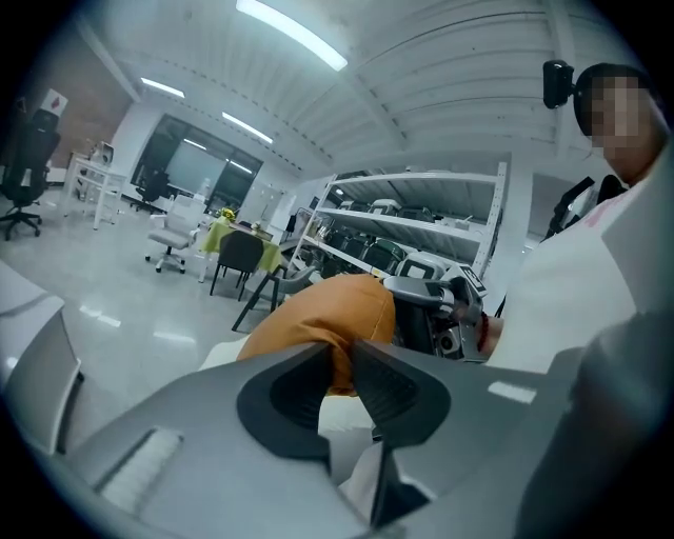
What depth would a depth sensor at the camera report for pixel (298, 143) (feet)? No need to be exact. Leave out the unit.
Answer: 9
What distance separates pixel (298, 143) from pixel (399, 297) (feet)? No need to be exact. Leave out the unit.
Answer: 12
Depth estimate for pixel (475, 195), please. [feet] No need to be exact. Leave out the unit.
Answer: 3
